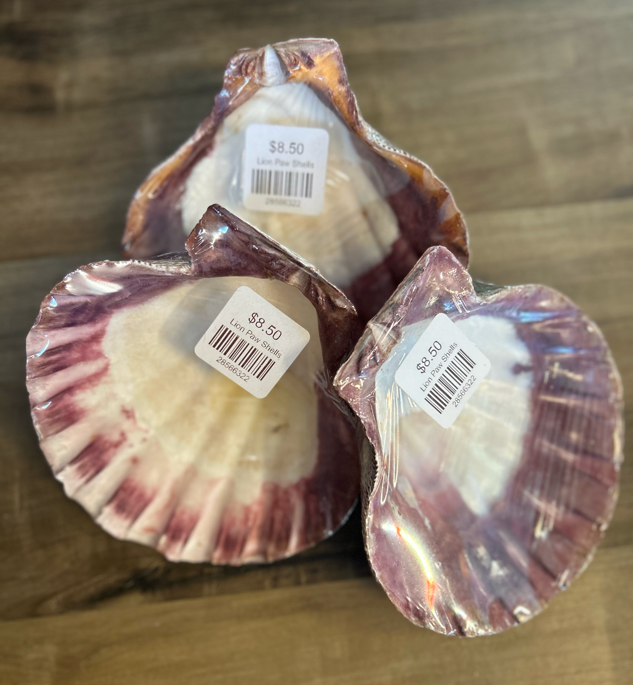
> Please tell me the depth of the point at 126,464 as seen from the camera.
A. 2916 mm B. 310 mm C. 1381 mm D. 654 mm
B
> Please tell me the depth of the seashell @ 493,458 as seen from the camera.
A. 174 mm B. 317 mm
B
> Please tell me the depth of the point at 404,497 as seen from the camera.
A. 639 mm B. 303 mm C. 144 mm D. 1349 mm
B
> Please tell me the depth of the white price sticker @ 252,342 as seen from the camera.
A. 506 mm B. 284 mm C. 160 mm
B
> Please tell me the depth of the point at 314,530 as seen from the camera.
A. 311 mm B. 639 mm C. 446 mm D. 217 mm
A
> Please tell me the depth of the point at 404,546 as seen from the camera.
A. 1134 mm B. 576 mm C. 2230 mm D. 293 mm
D
